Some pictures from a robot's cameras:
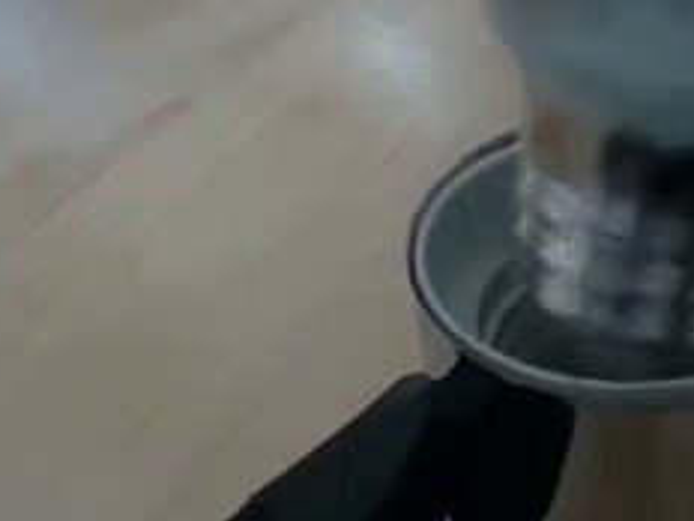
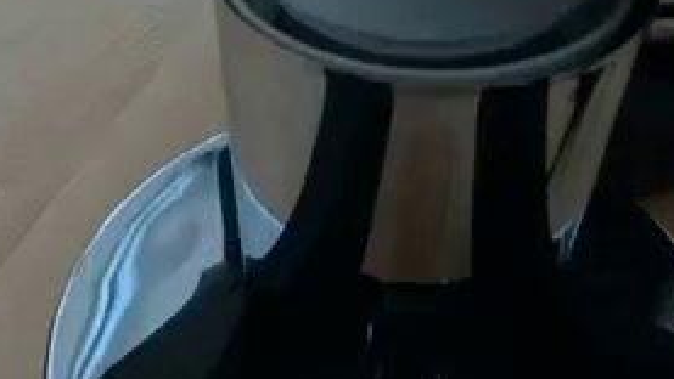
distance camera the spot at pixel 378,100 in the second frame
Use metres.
0.067

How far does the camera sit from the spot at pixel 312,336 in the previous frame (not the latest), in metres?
0.192

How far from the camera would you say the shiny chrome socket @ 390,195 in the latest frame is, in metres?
0.075

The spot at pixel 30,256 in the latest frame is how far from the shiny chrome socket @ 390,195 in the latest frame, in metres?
0.105

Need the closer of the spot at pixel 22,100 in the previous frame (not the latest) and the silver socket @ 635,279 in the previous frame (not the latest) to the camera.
silver socket @ 635,279 in the previous frame (not the latest)

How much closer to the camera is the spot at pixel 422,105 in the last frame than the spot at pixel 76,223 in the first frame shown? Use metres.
0.171

